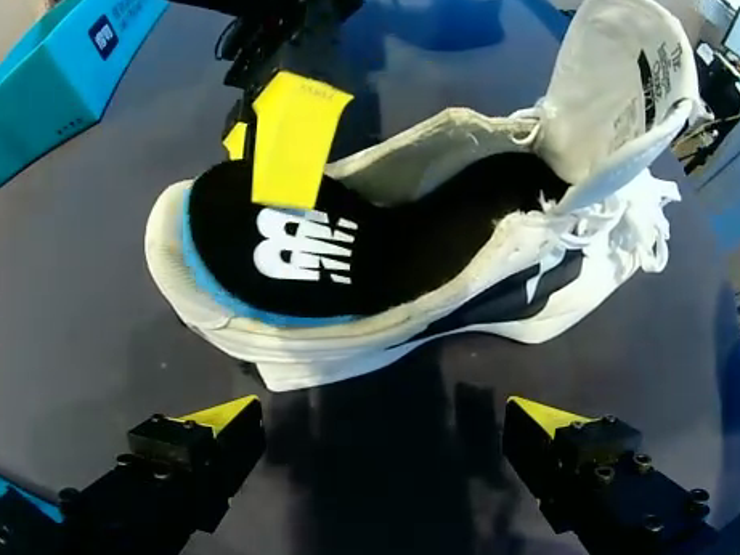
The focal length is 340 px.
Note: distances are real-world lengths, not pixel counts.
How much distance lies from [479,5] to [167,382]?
53.0 centimetres

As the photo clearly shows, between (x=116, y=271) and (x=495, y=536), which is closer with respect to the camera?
(x=495, y=536)

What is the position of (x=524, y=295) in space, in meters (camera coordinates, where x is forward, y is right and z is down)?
(0.133, 0.065, 0.008)

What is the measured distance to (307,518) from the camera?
156 mm

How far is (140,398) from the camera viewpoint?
0.589 feet

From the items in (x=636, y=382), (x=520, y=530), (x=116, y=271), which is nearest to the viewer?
(x=520, y=530)

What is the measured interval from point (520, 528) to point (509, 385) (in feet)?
0.310

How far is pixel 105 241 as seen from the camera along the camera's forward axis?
220 mm

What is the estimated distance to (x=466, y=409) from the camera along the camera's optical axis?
17.6 cm

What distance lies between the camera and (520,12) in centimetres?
32.8

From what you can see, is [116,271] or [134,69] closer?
[116,271]

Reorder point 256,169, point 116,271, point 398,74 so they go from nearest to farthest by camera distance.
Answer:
point 256,169 → point 116,271 → point 398,74

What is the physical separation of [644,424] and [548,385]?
3.63 inches

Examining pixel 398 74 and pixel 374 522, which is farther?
pixel 398 74

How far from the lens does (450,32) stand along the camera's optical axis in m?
0.297

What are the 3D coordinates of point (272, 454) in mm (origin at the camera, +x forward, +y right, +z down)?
(170, -57, 101)

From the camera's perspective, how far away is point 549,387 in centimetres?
17.7

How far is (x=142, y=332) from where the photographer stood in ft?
0.639

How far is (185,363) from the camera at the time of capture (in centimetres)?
18.8

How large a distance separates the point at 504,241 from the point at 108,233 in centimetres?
29.3

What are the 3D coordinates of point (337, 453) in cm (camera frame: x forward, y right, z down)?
(17.0, -1.9, 9.7)

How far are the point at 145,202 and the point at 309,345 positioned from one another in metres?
0.221

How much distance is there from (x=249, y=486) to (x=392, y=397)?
4.03 inches
